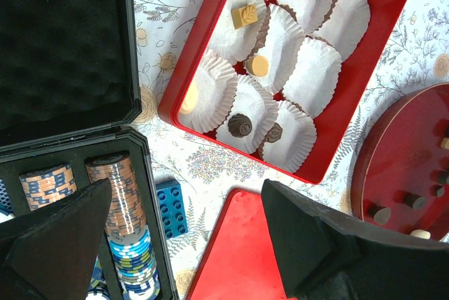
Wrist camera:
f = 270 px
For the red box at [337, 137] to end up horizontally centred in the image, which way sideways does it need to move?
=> Left.
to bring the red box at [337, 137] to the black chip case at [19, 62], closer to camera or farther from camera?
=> Closer.
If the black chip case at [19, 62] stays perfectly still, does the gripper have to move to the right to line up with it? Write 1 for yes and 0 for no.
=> 0
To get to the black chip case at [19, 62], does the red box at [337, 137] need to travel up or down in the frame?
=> Up.
